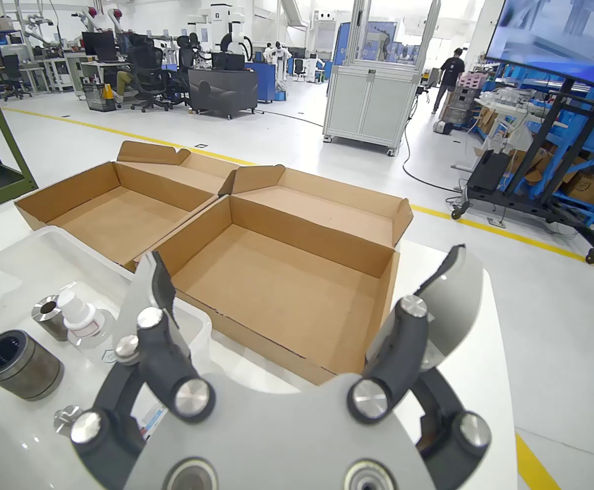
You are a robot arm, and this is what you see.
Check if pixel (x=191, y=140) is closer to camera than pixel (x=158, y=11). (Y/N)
Y

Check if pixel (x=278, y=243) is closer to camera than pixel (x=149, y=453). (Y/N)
N

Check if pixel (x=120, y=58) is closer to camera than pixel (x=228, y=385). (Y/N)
N

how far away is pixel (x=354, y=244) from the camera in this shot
39.6 centimetres

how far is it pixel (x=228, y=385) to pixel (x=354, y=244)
35.5 centimetres

